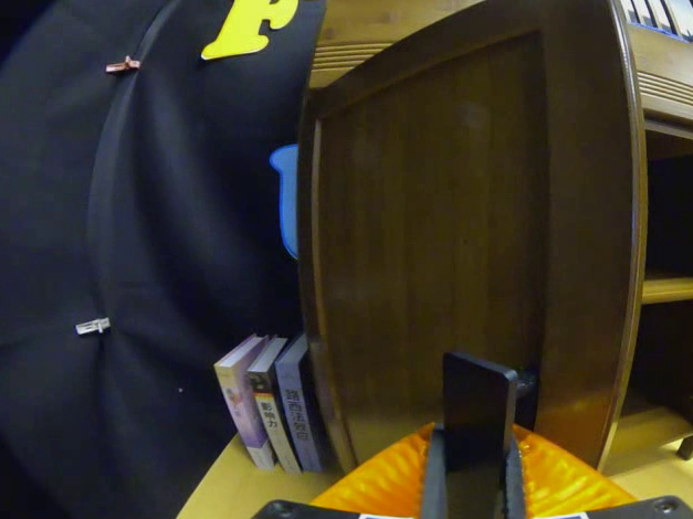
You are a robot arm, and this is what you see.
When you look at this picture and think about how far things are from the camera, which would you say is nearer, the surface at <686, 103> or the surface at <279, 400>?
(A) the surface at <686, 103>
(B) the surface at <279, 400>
(A) the surface at <686, 103>
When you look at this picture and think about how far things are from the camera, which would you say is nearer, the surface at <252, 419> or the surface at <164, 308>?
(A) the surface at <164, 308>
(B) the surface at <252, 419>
(B) the surface at <252, 419>
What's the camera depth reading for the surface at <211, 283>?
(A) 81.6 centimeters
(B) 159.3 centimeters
(A) 81.6 centimeters
